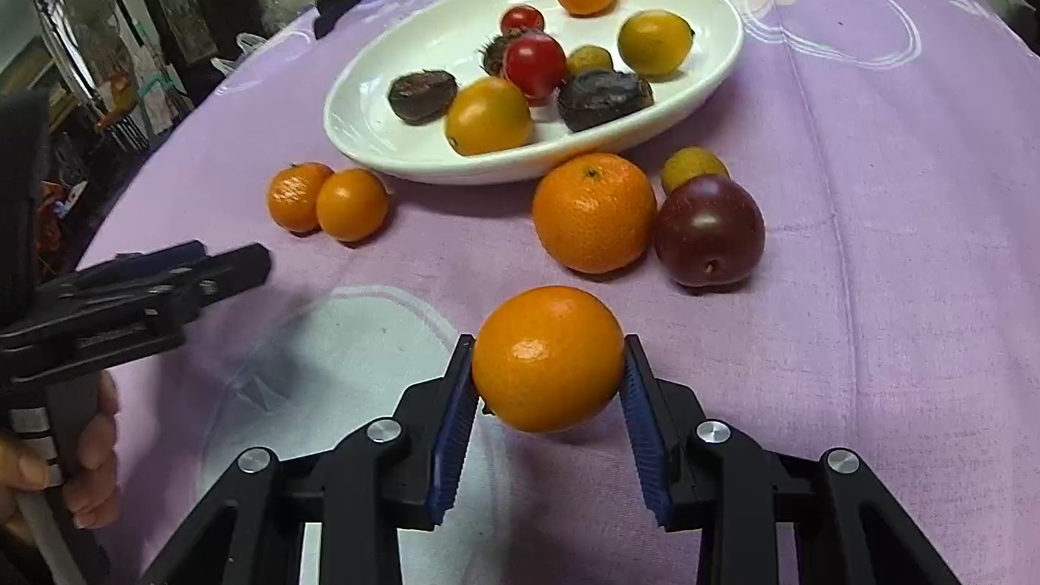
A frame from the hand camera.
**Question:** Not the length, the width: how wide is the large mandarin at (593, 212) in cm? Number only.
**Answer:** 4.4

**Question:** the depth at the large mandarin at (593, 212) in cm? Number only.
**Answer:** 14.9

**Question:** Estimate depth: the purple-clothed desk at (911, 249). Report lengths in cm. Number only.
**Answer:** 13.5

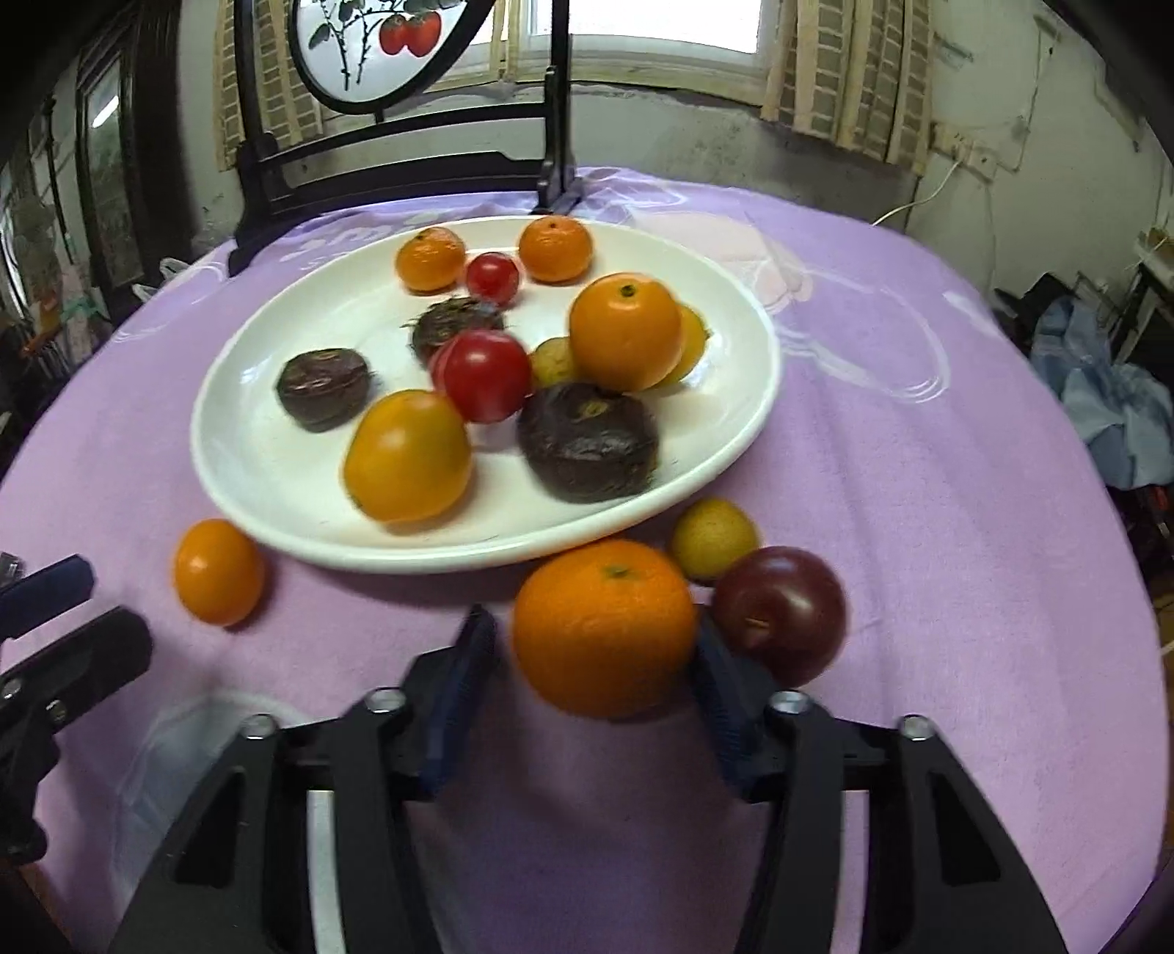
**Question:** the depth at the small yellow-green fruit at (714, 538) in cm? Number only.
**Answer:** 12.3

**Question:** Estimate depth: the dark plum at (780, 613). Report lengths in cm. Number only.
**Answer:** 9.7

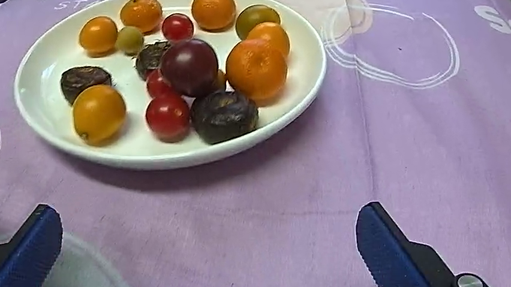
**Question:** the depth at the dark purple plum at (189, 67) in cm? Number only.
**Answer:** 24.0

